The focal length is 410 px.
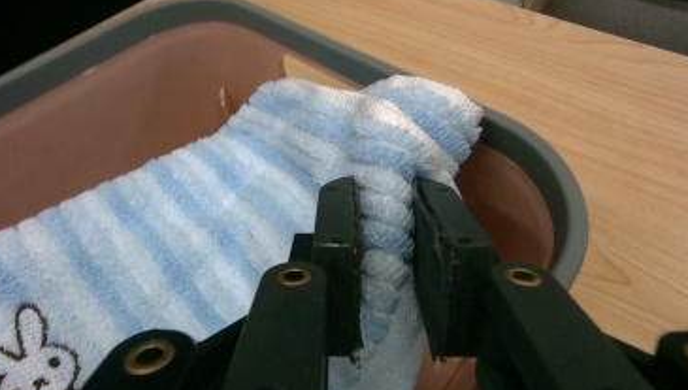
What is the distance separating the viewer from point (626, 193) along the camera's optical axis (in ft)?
0.677

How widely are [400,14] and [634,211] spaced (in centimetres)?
21.6

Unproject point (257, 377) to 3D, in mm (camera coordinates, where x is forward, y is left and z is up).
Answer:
(51, 11, -23)

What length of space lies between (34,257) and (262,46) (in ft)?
0.386

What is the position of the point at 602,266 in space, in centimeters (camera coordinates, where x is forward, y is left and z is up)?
(18.4, -11.7, -3.2)

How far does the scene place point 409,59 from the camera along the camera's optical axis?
0.283 m

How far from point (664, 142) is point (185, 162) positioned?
0.248 meters

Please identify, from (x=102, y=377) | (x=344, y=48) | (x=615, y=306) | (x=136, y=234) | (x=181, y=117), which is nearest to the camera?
(x=102, y=377)

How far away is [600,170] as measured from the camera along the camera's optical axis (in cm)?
21.6

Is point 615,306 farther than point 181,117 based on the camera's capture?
No

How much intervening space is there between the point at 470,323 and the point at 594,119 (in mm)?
218

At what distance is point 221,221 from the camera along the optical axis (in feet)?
0.401

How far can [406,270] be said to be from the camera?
9.1 cm

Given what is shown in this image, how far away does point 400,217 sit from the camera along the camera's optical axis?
92 mm

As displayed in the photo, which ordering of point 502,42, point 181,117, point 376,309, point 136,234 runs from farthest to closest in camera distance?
point 502,42, point 181,117, point 136,234, point 376,309

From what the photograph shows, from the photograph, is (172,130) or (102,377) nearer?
(102,377)

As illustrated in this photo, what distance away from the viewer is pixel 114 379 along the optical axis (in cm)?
5.2

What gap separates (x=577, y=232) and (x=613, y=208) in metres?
0.131

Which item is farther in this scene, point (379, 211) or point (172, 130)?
point (172, 130)

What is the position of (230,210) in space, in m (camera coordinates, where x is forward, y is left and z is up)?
(0.125, 0.035, -0.005)

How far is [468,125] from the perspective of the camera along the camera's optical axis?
0.102m

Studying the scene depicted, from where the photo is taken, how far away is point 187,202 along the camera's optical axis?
127 mm

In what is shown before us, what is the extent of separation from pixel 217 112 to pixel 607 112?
0.226 m
